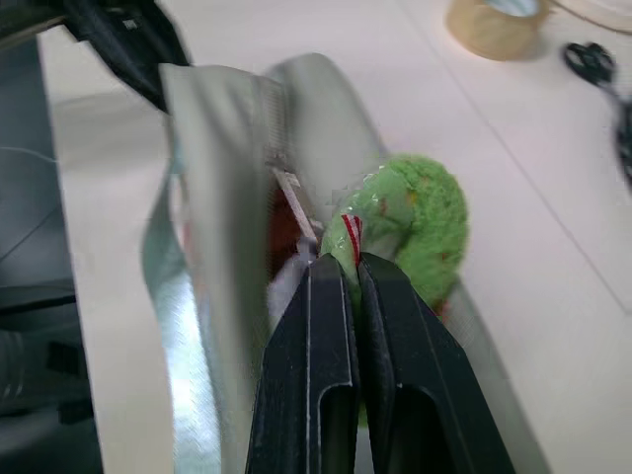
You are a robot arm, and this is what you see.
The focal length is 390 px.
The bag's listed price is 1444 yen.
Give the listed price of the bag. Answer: The bag's listed price is 1444 yen.
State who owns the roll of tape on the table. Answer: I can't tell who owns the roll of tape from the photo.
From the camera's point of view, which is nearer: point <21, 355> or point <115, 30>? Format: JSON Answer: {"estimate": "point <115, 30>"}
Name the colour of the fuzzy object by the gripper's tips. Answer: Light green
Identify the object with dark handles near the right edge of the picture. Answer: It looks like a pair of scissors with black handles.
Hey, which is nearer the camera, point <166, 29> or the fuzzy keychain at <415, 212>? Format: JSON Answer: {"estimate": "fuzzy keychain at <415, 212>"}
